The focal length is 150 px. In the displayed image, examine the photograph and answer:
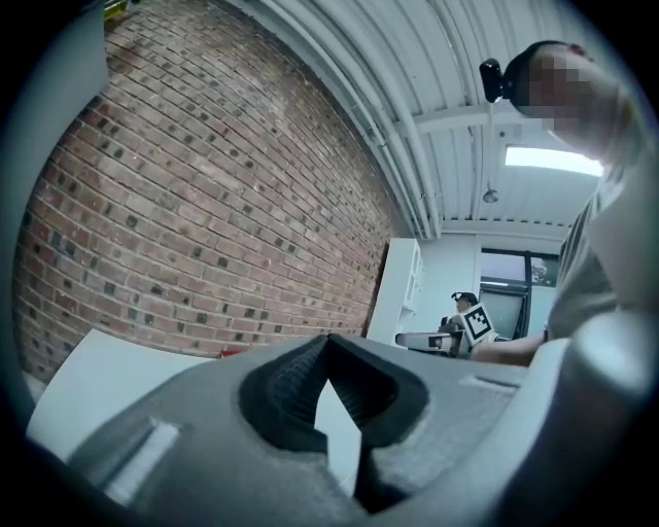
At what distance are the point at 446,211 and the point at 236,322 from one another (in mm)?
3013

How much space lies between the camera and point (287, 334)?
31.50 inches

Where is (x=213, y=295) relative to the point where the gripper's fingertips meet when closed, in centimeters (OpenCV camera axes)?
(-46.1, 8.1, 40.9)

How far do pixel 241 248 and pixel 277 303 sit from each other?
0.320m

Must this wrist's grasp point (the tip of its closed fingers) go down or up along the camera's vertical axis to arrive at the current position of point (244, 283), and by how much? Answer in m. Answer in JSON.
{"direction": "down", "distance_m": 0.040}

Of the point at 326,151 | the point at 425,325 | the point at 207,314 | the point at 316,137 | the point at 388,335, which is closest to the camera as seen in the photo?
the point at 207,314

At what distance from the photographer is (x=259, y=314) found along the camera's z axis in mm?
674

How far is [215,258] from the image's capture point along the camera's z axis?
518mm

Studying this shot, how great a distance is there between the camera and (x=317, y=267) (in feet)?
3.028

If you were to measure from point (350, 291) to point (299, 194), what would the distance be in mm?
813

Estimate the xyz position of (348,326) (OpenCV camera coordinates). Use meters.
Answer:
(0.158, 0.550, 1.247)

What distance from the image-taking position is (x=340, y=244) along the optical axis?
3.482 feet

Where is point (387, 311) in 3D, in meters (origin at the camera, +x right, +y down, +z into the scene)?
(0.530, 0.456, 1.337)

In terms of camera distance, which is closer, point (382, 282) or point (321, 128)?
point (321, 128)

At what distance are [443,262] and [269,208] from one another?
2640 mm

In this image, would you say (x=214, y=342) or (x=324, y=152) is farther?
(x=324, y=152)

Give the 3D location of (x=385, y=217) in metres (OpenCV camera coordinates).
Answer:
(0.603, -0.476, 1.593)

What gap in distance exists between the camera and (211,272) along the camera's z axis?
1.673 feet

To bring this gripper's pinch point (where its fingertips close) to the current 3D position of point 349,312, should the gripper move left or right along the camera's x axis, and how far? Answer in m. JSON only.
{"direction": "right", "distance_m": 0.154}

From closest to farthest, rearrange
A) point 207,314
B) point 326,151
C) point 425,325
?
point 207,314, point 326,151, point 425,325

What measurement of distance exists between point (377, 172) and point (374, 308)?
1407 millimetres

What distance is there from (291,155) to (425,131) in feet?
4.118

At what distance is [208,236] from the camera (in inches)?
19.26

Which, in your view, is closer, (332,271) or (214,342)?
(214,342)

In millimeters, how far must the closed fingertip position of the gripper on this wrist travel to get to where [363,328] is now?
1527

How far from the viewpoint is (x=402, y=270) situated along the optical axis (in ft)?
4.574

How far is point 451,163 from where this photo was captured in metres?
1.365
